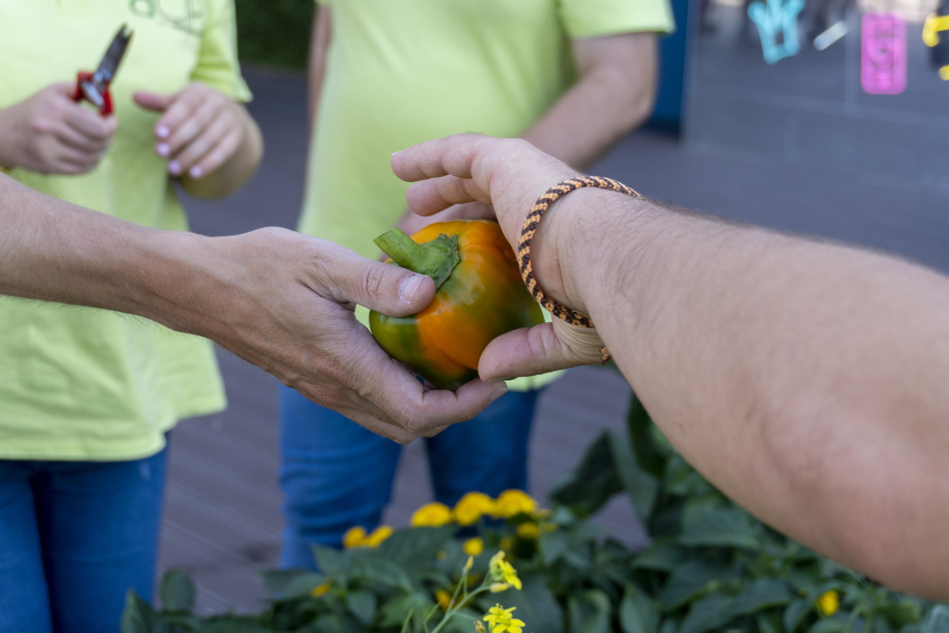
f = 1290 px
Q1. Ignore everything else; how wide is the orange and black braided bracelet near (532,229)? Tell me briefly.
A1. roughly 0.062 m

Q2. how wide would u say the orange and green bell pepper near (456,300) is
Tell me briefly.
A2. About 0.087 m.

